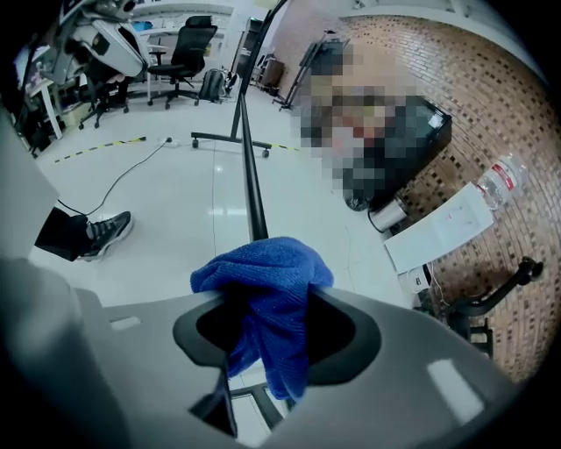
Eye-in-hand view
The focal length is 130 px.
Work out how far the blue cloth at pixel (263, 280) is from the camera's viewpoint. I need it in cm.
Estimated at 7.6 cm.
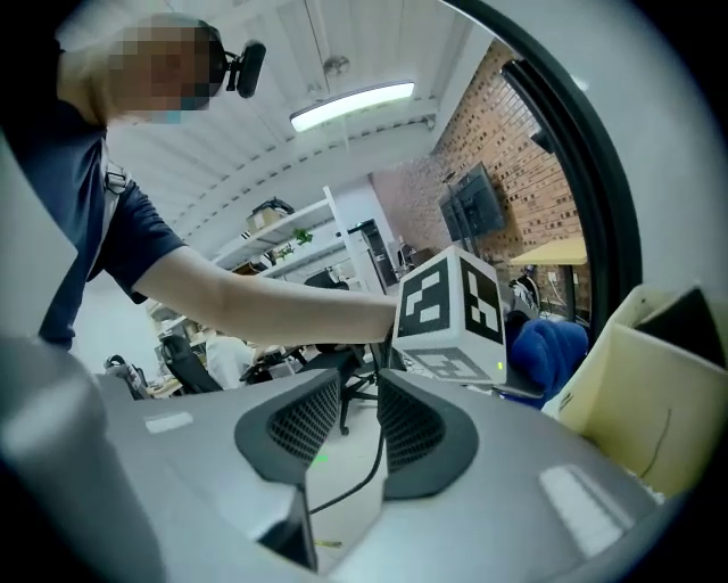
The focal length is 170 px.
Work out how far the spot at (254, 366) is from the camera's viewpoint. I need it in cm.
Estimated at 112.5 cm.
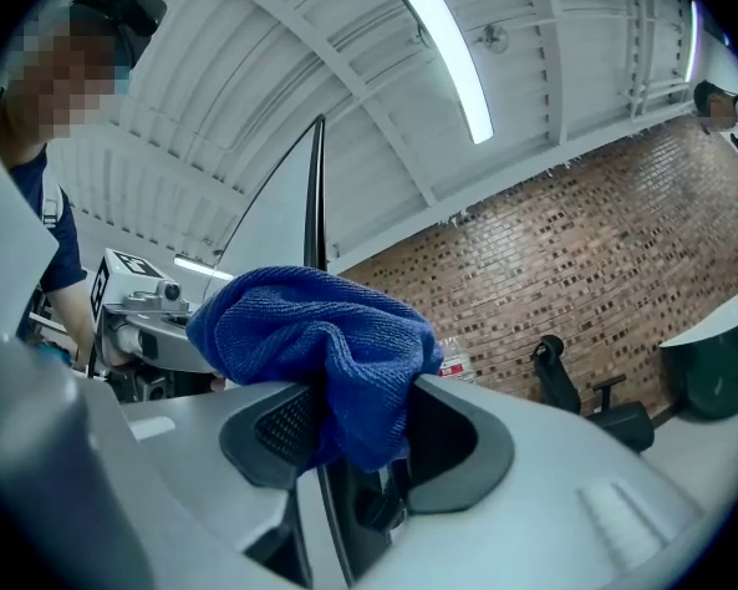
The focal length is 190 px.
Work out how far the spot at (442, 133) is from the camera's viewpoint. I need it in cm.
Estimated at 127.6 cm.
